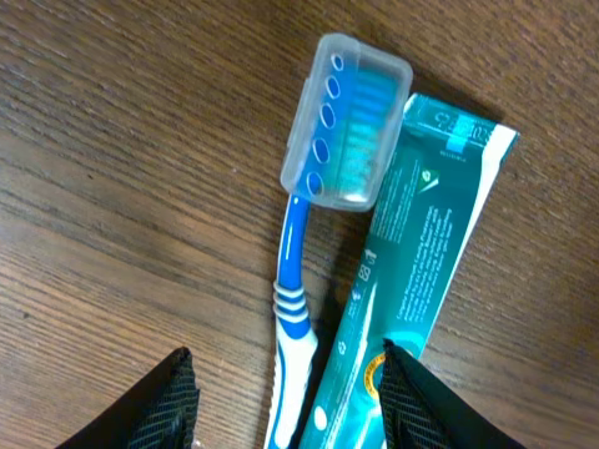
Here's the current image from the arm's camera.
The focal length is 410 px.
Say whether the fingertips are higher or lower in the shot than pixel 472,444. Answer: higher
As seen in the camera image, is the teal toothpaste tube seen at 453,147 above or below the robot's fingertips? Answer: above
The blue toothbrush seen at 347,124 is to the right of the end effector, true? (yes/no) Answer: yes
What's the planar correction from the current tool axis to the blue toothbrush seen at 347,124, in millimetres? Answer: right: 13 mm, up: 53 mm
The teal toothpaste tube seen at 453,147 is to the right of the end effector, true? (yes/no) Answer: yes
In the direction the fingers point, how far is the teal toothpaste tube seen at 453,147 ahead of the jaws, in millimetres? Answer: approx. 27 mm
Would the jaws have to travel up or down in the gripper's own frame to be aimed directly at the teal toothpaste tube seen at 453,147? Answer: up
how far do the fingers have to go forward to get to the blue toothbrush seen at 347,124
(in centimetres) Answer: approx. 2.1 cm
